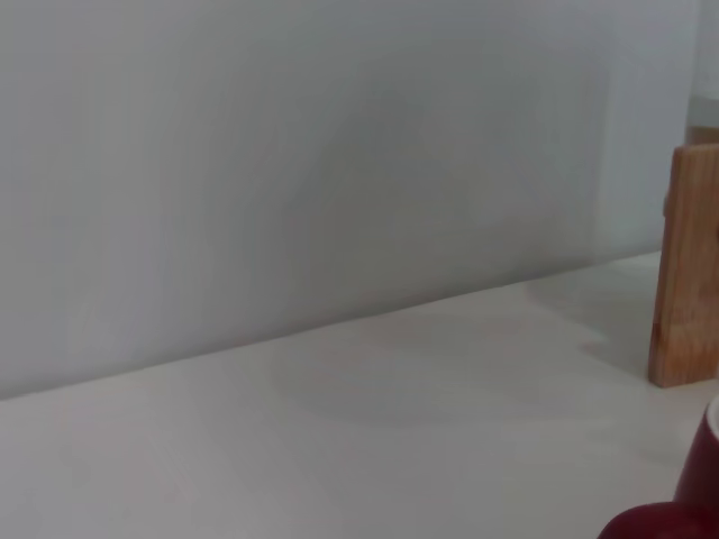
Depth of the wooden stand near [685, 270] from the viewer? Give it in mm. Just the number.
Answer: 391
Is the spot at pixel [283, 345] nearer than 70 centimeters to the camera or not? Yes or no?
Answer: yes
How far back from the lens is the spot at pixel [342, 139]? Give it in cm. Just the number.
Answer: 47.4
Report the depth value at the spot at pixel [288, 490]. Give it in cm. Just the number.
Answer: 32.3
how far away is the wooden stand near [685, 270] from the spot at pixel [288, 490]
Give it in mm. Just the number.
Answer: 251
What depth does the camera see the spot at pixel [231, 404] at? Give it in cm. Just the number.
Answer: 40.0
